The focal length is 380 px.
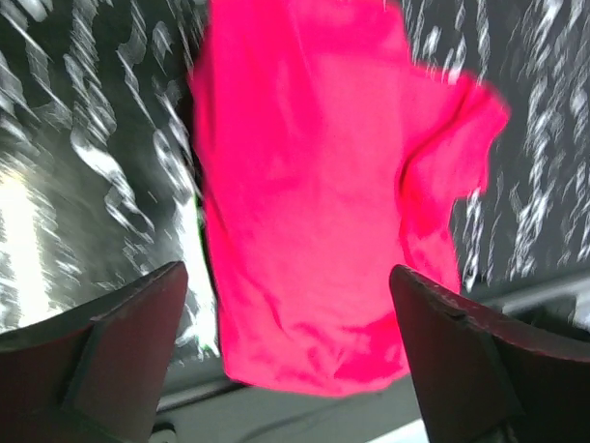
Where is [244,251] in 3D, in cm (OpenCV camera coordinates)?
(-4.2, 2.5, 31.2)

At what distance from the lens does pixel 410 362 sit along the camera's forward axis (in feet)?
0.417

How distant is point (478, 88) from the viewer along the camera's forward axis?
1.396 feet

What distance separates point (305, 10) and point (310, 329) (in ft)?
0.922

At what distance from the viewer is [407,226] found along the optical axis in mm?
397

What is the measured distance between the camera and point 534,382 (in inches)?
2.43

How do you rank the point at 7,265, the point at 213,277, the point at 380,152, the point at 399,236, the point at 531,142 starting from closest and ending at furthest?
the point at 7,265 → the point at 213,277 → the point at 380,152 → the point at 399,236 → the point at 531,142

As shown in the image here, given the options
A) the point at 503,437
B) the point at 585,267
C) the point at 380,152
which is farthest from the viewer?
the point at 585,267

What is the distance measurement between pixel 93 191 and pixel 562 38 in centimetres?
57.6

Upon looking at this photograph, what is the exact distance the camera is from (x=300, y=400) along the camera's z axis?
387mm

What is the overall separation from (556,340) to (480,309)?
2.1 cm

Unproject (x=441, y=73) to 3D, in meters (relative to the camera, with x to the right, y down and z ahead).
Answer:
(0.157, -0.159, 0.402)

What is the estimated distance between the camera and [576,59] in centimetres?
50.4

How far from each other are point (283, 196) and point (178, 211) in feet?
0.283

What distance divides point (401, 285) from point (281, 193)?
186mm

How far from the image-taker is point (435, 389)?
0.105 metres

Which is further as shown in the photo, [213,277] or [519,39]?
[519,39]

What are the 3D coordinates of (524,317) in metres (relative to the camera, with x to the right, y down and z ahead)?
(0.328, 0.137, 0.533)

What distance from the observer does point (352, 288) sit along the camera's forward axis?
0.382 meters

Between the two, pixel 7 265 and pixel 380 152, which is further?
pixel 380 152

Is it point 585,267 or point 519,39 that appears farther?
point 585,267

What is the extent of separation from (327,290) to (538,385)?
30.9 centimetres

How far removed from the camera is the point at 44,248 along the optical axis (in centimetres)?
26.6
